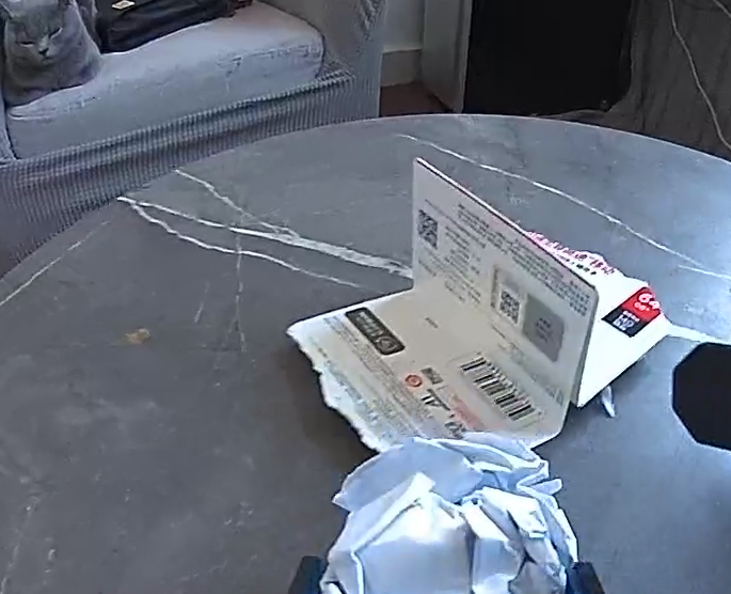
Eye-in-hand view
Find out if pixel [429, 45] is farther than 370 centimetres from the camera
no
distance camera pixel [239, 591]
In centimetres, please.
Roughly 13.8 centimetres.
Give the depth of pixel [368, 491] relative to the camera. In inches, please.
That's 4.6 inches.
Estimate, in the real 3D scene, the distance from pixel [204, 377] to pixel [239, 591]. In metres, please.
Straight line: 0.070 metres.
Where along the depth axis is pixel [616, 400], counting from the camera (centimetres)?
Estimated at 18.0 centimetres.
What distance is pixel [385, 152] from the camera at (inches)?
Estimated at 11.6 inches.
